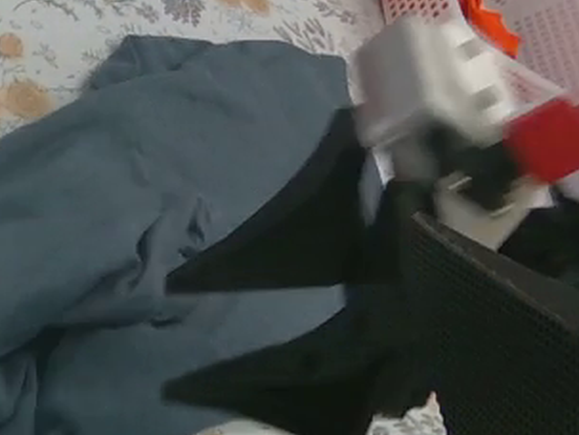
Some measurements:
Depth of point <14, 327> from the viewer? Use mm. Tell me briefly.
In camera coordinates, point <14, 327> has a depth of 373 millimetres.
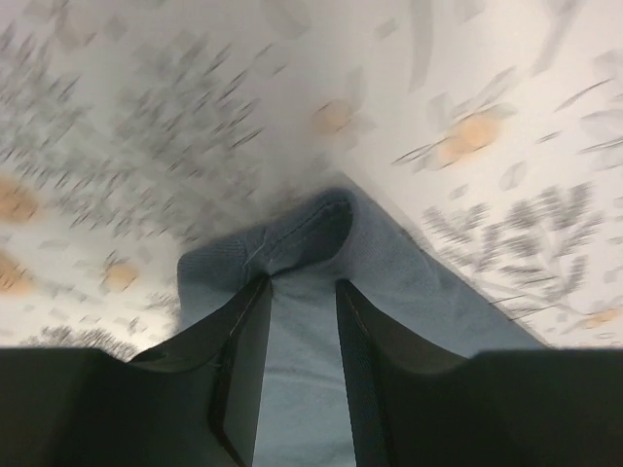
Depth of point <548, 422> from the viewer? Use mm. Tell me briefly.
In camera coordinates, point <548, 422> has a depth of 29 millimetres.
